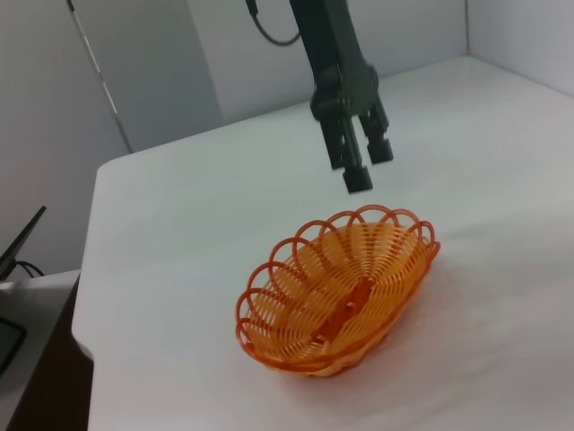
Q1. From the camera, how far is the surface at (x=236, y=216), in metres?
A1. 0.587

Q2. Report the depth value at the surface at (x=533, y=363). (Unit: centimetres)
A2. 34.3

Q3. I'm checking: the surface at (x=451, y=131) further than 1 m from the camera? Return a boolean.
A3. false

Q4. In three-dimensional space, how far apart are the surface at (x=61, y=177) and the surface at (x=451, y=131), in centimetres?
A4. 88.2

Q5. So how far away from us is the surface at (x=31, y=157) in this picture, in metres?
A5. 1.159

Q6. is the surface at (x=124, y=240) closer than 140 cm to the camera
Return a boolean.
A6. true

